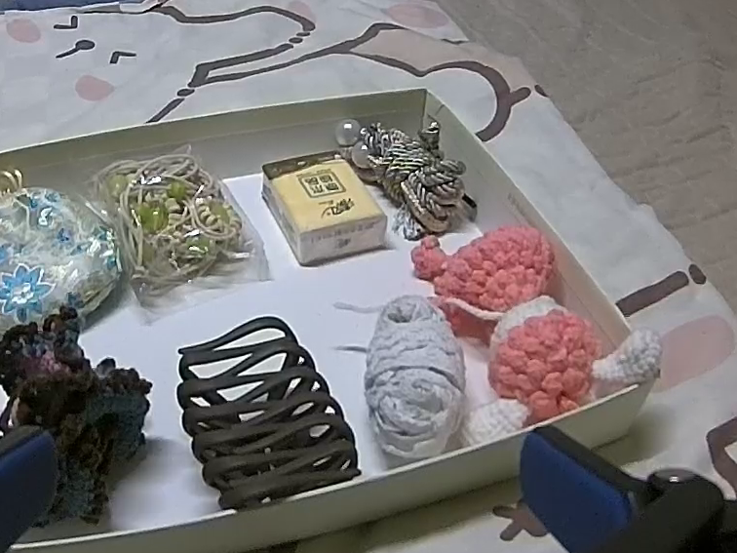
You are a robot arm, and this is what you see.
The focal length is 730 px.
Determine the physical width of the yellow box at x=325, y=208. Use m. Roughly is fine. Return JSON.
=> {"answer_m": 0.06}
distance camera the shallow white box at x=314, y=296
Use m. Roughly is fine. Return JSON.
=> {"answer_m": 0.40}
